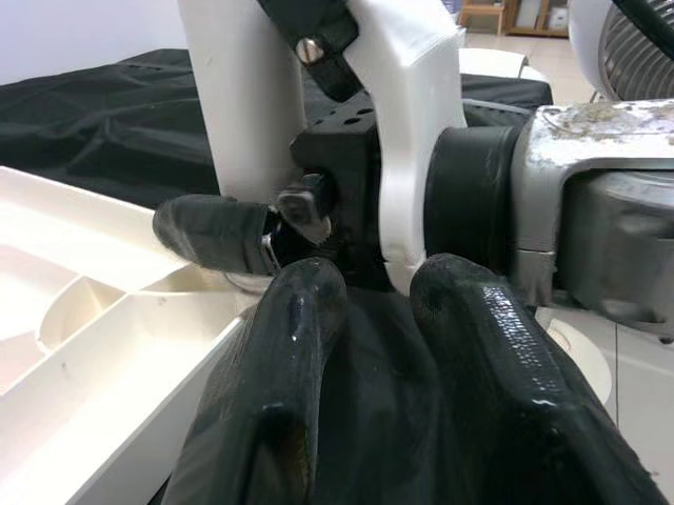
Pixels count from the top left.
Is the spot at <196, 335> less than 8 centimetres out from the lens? No
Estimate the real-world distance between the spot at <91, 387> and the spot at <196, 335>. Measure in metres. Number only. 0.040
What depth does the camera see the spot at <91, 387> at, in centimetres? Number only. 15.6
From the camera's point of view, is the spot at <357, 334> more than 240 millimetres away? No
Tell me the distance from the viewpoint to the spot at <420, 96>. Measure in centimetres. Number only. 10.5
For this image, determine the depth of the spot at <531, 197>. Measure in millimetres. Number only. 98
